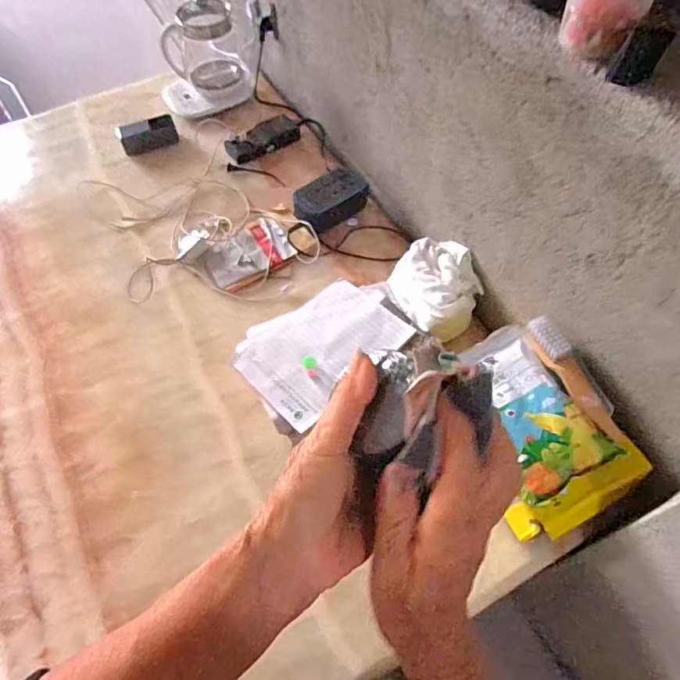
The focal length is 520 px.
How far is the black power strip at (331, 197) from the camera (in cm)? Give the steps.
Endpoints: (297, 218), (365, 180)
Physical size ≈ 15.9 cm
Apparent size = sqrt((365 - 297)^2 + (218 - 180)^2) = 78 px
Depth = focal length * physical size / apparent size = 520 * 15.9 / 78 = 106.0 cm
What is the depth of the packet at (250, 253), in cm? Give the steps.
Endpoints: (207, 276), (287, 230)
Physical size ≈ 18.3 cm
Apparent size = sqrt((287 - 207)^2 + (276 - 230)^2) = 92 px
Depth = focal length * physical size / apparent size = 520 * 18.3 / 92 = 103.4 cm
